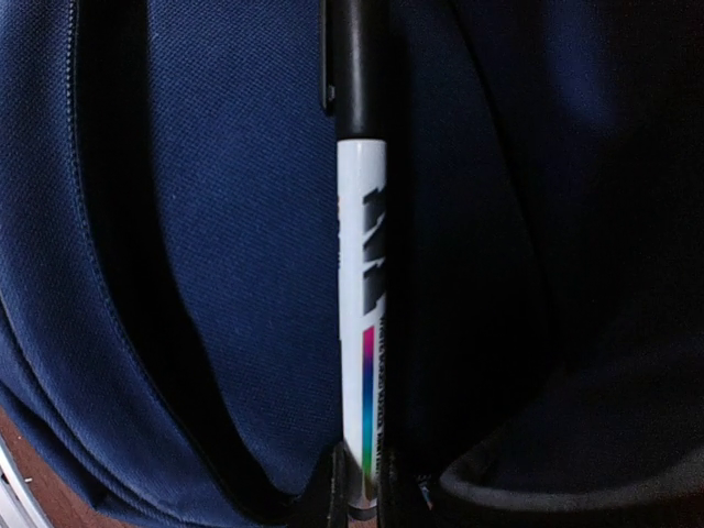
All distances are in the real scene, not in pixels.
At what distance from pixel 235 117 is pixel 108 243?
0.119ft

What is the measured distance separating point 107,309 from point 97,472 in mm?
50

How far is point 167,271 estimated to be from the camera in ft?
0.239

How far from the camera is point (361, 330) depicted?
74mm

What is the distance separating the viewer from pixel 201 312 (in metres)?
0.076

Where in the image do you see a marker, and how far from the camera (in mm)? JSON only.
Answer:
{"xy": [362, 331], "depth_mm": 74}

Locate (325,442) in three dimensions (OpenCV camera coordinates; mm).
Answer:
(-8, 46, 87)

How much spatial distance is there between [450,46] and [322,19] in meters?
0.051

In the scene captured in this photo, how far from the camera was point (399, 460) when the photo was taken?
0.268 ft

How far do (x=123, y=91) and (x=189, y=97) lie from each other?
0.015 metres

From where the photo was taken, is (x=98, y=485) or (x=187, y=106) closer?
(x=187, y=106)

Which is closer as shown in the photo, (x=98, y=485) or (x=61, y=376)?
(x=61, y=376)

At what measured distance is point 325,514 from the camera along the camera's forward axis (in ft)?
0.198

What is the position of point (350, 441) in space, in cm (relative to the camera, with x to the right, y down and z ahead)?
(-0.2, 4.0, 7.7)

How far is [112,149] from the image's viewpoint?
0.062 m

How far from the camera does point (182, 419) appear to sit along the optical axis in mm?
71

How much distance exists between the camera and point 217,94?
6.6 centimetres
